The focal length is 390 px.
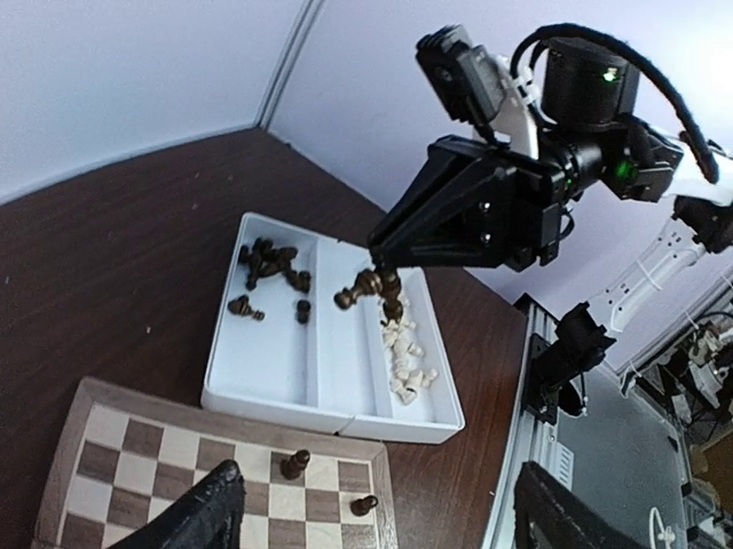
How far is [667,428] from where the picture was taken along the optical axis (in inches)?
27.58

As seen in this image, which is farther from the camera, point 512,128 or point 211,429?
point 211,429

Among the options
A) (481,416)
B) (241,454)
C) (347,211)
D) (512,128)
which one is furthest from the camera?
(347,211)

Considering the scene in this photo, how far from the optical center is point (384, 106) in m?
0.723

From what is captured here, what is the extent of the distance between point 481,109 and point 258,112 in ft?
2.480

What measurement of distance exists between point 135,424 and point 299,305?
0.781 feet

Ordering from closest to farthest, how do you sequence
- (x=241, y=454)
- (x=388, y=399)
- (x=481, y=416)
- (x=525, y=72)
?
1. (x=525, y=72)
2. (x=241, y=454)
3. (x=388, y=399)
4. (x=481, y=416)

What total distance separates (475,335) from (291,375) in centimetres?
32.6

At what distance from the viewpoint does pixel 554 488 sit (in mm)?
74

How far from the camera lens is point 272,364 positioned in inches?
15.19

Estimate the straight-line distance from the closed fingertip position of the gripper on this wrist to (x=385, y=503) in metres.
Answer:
0.258

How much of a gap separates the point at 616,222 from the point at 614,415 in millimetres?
378

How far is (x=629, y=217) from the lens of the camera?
0.637 metres

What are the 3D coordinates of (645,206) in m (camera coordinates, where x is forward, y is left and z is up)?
(0.613, -0.517, 0.153)

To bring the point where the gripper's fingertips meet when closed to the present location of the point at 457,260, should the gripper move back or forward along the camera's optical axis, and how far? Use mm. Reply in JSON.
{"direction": "forward", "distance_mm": 131}

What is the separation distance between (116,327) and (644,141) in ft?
1.622

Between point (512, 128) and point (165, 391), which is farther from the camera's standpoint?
point (165, 391)

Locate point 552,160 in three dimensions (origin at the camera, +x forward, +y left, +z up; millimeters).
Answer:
(230, -116, 83)

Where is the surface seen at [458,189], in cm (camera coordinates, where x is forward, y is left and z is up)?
(20.3, -4.4, 5.3)

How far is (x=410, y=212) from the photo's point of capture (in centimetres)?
21.8

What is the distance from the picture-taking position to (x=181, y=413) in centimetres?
28.2

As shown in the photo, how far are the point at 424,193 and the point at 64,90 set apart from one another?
502 mm

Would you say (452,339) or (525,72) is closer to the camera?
(525,72)

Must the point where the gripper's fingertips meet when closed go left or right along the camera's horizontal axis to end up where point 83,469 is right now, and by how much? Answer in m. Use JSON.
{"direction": "left", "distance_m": 0.218}

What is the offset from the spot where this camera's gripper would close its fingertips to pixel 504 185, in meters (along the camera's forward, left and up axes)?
(0.109, -0.069, 0.108)

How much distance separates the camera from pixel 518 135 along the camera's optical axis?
207 millimetres

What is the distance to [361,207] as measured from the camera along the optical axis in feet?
2.358
